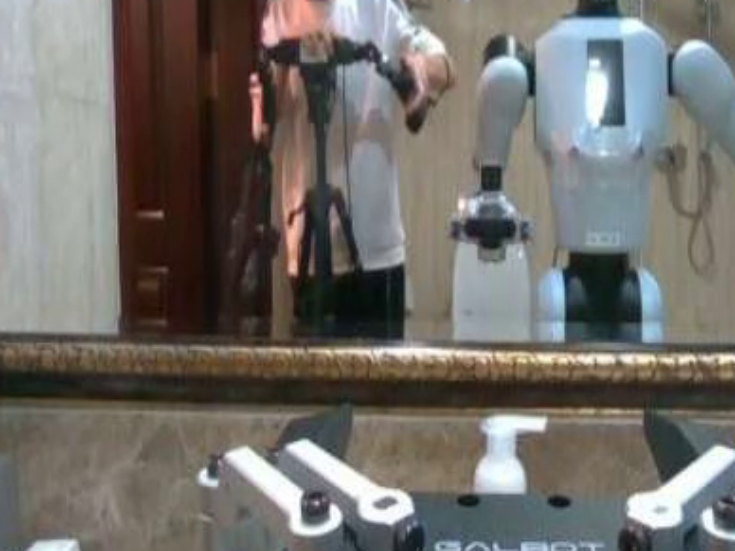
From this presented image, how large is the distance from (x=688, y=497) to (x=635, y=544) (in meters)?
0.02

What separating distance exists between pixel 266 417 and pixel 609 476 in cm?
32.9

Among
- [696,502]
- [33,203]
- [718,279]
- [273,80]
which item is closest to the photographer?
[696,502]

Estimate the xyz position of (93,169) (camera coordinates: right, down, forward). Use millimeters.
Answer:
(-484, -146, 1184)

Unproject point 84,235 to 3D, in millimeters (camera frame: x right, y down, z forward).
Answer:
(-491, -56, 1169)

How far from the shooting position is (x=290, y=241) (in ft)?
5.33

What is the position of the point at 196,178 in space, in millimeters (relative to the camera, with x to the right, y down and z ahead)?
(-506, -223, 1939)

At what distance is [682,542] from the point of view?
12.3 centimetres

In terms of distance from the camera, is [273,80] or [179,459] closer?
[179,459]

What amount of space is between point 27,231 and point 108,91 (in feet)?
0.91

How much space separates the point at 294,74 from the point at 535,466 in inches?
45.09

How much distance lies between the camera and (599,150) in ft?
3.54

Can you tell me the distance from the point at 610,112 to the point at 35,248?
0.99 meters

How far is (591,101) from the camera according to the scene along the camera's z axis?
1.09 m

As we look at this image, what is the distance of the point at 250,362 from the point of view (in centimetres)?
61.2

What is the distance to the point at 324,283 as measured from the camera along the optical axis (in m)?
1.58

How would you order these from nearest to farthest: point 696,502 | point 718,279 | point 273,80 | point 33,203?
point 696,502, point 33,203, point 273,80, point 718,279

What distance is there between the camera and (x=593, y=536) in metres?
0.13

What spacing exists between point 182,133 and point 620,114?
133.6cm

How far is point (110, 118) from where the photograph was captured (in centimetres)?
122.6

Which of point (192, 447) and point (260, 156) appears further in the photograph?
point (260, 156)

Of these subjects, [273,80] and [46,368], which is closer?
[46,368]

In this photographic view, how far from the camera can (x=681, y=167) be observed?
7.571ft
